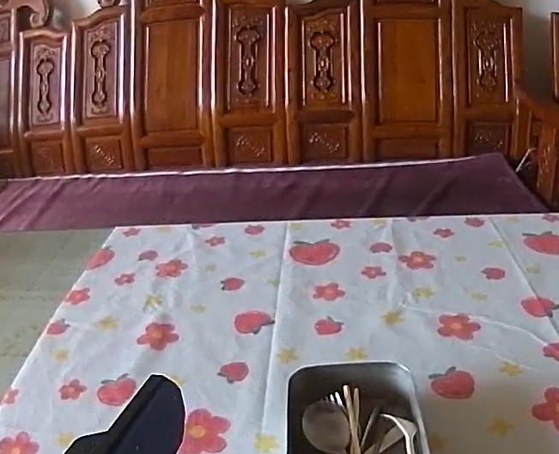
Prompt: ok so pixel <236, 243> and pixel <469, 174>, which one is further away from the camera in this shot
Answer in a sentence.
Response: Pixel <469, 174> is farther.

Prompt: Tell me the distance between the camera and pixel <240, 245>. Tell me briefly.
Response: About 0.87 meters from the camera.

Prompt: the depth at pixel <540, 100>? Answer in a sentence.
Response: I'd say 1.25 meters.

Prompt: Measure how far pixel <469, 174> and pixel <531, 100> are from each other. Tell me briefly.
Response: Best guess: 0.27 meters.

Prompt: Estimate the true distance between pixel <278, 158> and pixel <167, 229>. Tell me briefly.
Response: approx 0.67 meters

